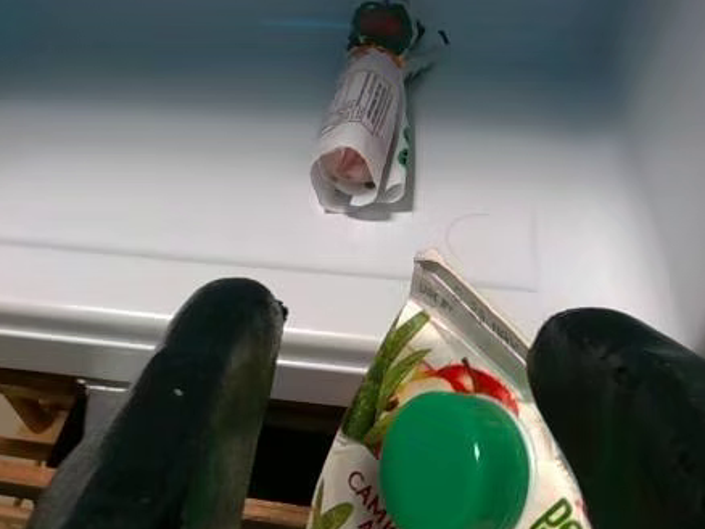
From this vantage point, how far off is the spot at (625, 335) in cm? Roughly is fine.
Around 8 cm.
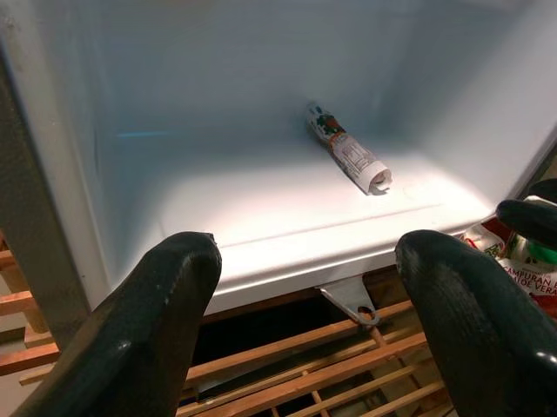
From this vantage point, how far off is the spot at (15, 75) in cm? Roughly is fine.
Around 11 cm.
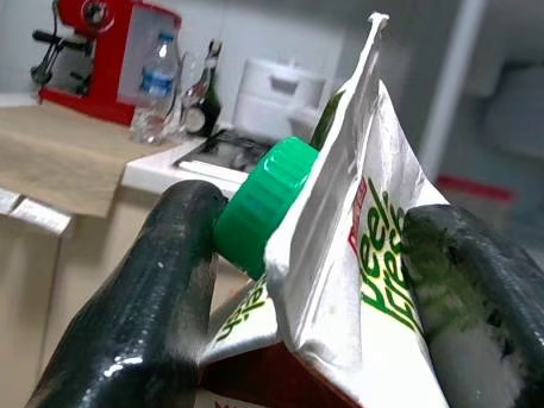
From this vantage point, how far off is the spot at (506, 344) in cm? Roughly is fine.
Around 6 cm.
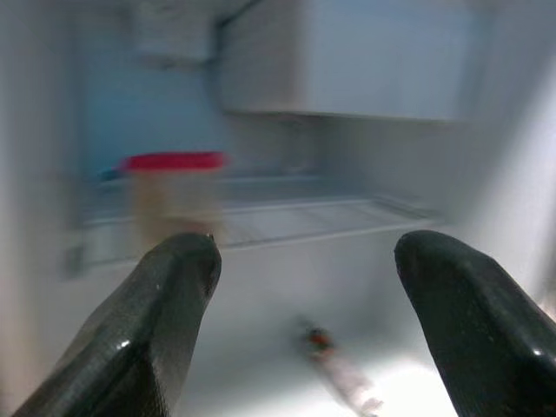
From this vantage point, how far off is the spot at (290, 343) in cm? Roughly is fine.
Around 45 cm.
